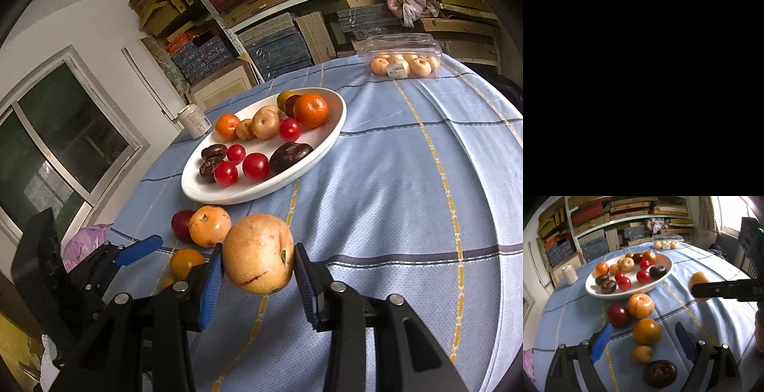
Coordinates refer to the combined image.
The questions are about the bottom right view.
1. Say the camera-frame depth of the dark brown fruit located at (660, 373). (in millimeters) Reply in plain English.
The depth at the dark brown fruit located at (660, 373) is 77 millimeters.
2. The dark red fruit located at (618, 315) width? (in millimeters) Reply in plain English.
The real width of the dark red fruit located at (618, 315) is roughly 38 millimeters.
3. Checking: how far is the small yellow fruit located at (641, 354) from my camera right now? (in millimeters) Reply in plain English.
The distance between the lens and the small yellow fruit located at (641, 354) is 98 millimeters.
